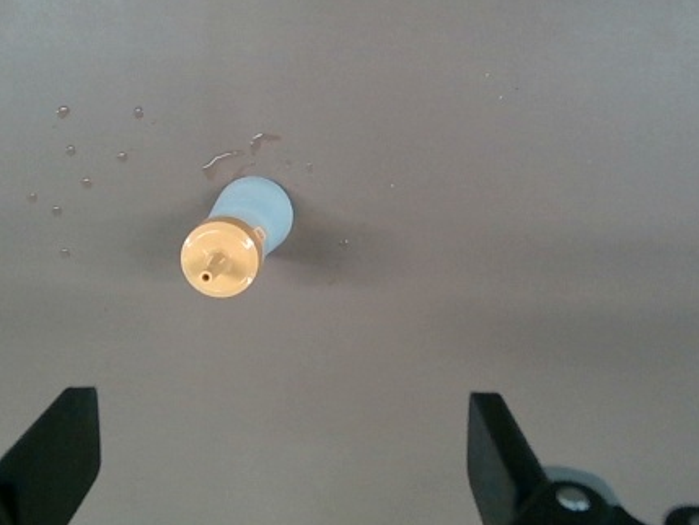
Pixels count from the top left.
remaining gripper advance to the bottle at (248, 222)? In mm, please. 285
What's the lateral misalignment of the bottle at (248, 222) relative to the jaws? In mm, please. 44 to the left
